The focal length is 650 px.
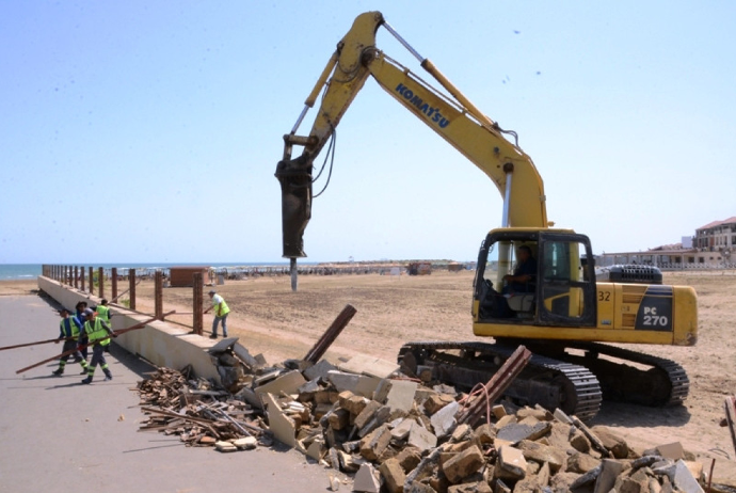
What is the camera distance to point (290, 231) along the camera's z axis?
1111 centimetres

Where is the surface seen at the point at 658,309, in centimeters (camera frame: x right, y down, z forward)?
(418, 91, 933)

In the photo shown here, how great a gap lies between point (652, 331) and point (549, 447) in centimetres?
428

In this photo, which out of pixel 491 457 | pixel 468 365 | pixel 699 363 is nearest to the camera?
pixel 491 457

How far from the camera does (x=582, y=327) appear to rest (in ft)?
30.7

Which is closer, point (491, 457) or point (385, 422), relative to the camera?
point (491, 457)

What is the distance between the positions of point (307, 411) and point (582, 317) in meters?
4.18

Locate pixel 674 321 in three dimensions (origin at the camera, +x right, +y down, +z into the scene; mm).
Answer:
(4402, 1079, 9305)

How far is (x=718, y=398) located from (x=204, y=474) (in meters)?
8.35

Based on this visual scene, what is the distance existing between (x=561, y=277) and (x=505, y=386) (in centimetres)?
267

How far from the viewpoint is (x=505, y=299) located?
384 inches

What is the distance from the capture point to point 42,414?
364 inches

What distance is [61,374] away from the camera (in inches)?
497

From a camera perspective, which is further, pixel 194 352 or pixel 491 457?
pixel 194 352

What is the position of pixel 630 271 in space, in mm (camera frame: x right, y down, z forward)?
(4138, 395, 10203)

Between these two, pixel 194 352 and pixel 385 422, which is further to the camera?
pixel 194 352

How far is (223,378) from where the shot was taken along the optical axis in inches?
390

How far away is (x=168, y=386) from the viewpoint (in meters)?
10.3

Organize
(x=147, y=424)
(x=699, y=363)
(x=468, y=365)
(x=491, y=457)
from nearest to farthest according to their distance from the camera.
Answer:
(x=491, y=457) → (x=147, y=424) → (x=468, y=365) → (x=699, y=363)

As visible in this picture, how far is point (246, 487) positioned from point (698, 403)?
7.49m

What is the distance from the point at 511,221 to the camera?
10.4 meters

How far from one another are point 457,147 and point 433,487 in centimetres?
671

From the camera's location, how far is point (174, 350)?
12328 millimetres
